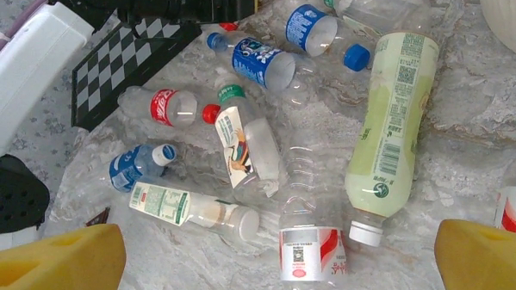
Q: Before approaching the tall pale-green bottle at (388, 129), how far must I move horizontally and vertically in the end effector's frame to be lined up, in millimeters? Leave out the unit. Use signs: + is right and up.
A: [107, -82]
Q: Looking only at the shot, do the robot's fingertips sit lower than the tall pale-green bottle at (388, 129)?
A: yes
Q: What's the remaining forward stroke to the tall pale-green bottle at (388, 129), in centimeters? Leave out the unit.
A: 21.6
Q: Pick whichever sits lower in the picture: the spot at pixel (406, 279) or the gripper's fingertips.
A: the spot at pixel (406, 279)
